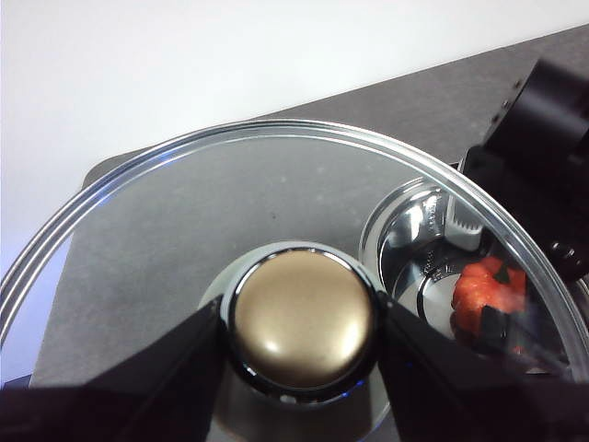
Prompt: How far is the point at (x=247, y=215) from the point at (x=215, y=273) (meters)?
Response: 0.115m

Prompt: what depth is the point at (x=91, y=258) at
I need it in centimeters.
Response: 66.4cm

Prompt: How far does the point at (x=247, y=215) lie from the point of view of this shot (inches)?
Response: 26.0in

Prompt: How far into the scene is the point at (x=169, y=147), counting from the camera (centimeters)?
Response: 17.6cm

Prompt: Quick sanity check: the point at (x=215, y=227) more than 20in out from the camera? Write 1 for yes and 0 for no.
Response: 1

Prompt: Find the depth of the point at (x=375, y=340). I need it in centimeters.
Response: 10.7cm

